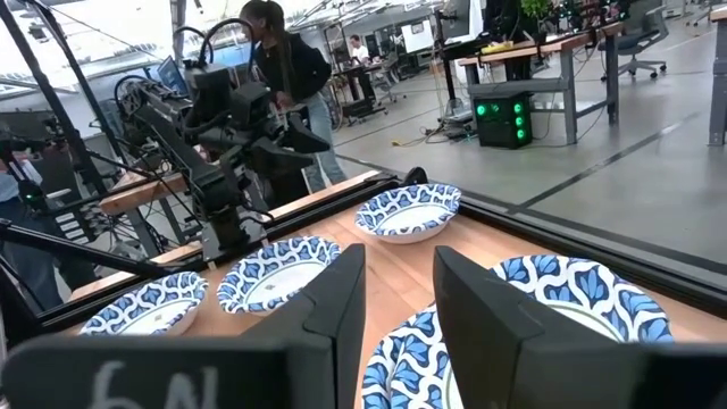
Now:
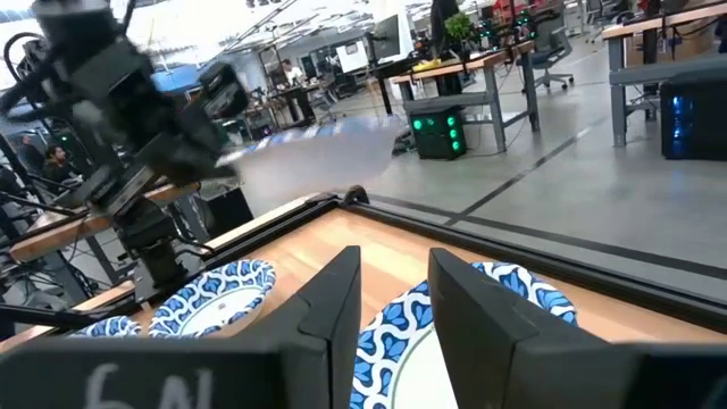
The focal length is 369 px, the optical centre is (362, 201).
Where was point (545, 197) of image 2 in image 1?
[617, 195]
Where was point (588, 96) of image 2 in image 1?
[682, 87]
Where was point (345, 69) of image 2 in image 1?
[409, 49]
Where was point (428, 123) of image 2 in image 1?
[493, 109]
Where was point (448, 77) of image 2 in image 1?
[518, 61]
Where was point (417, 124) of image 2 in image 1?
[480, 109]
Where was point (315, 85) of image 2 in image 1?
[377, 65]
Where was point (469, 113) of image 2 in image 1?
[539, 100]
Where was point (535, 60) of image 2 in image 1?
[622, 45]
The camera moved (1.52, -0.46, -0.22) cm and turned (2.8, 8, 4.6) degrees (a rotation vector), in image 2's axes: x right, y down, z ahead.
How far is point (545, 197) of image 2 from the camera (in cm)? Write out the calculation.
Same point in image 1: (617, 195)
Lens distortion: small
Corrected for the turn = (617, 195) rotated by (-2.8, -8, -4.6) degrees = (547, 196)
Parallax in x = 547 - 545 = 2 px, too small to triangulate
Estimated depth ~ 231.1 cm
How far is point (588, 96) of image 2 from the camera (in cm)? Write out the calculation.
Same point in image 1: (682, 87)
Lens distortion: small
Corrected for the turn = (682, 87) rotated by (-2.8, -8, -4.6) degrees = (589, 96)
Parallax in x = 589 - 588 = 1 px, too small to triangulate
Estimated depth ~ 396.8 cm
